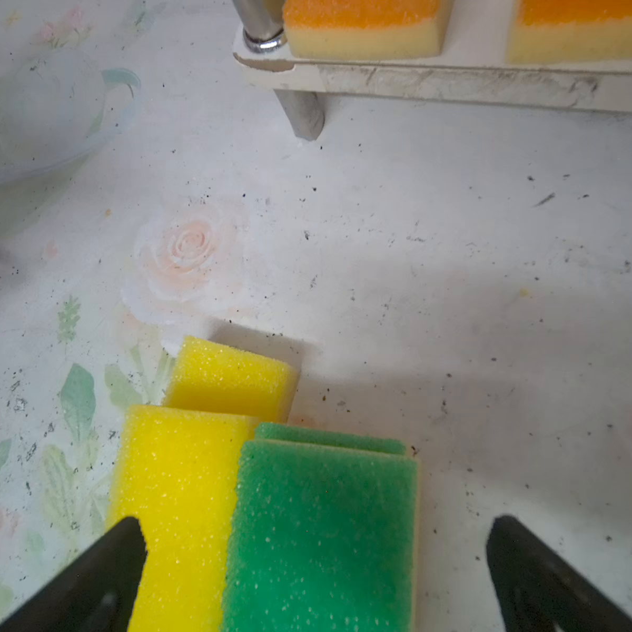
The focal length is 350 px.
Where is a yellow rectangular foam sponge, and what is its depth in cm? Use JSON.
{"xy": [334, 29], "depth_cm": 15.0}
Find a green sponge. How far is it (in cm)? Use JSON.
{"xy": [324, 523], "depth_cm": 12.8}
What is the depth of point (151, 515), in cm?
16.8
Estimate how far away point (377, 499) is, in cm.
12.5
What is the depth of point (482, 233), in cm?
19.6
